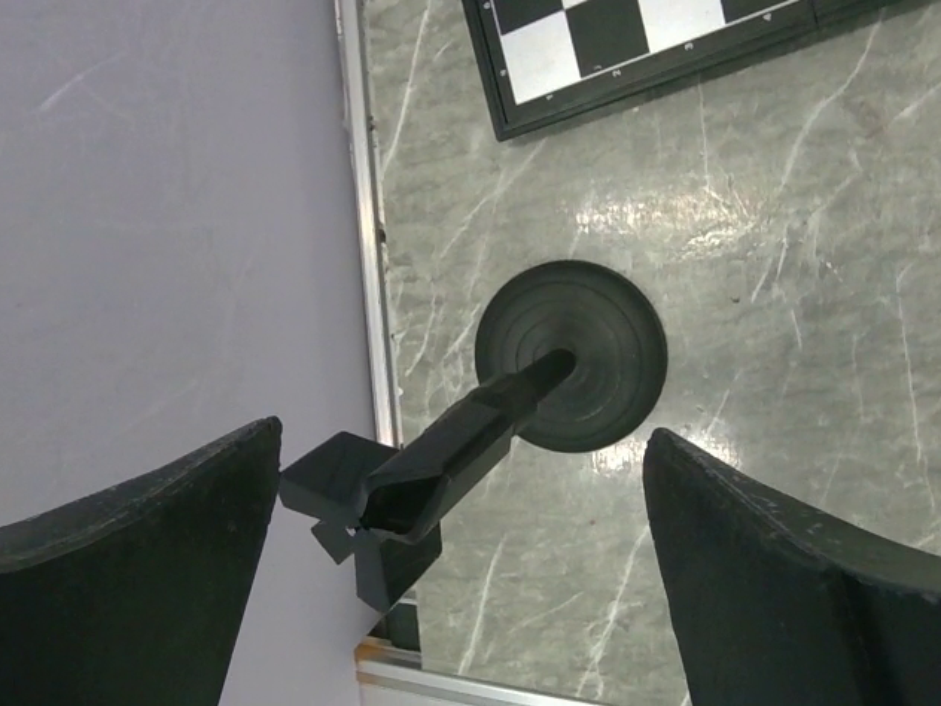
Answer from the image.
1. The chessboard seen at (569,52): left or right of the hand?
right
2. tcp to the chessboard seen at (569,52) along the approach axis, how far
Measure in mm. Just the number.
247
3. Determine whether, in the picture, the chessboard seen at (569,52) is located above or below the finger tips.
above
